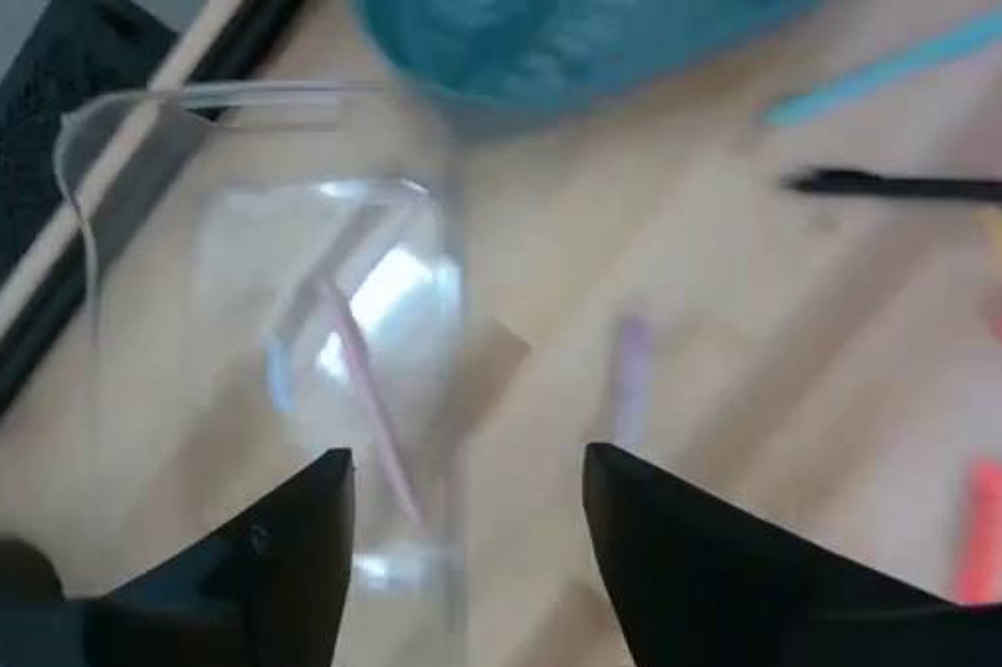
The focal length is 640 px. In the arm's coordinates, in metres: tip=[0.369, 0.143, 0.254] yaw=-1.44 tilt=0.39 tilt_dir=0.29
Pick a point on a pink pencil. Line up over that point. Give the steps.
Pink pencil: pixel (369, 404)
Going straight down, the gripper lands at: (456, 411)
Gap right in the image ≈ -0.048 m
Gap up in the image ≈ 0.004 m
Image right, in the arm's axes = (cos(yaw), sin(yaw)) = (cos(-1.44), sin(-1.44)) = (0.130, -0.991)
Image up, in the arm's axes = (-sin(yaw), cos(yaw)) = (0.991, 0.130)
Move = gap right × image right + gap up × image up = -0.048 × (0.130, -0.991) + 0.004 × (0.991, 0.130) = (-0.002, 0.048) m
New position = tip + move = (0.369, 0.143) + (-0.002, 0.048) = (0.367, 0.191) m
Length of the move = √((-0.002)² + 0.048²) = 0.048 m
Lined up before the move (within 0.02 m)? 0.048 ≥ 0.02, so no
